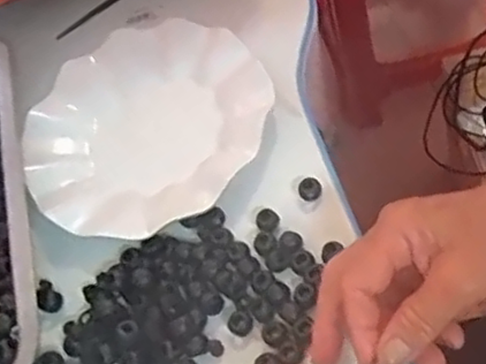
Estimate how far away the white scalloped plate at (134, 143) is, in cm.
52.1
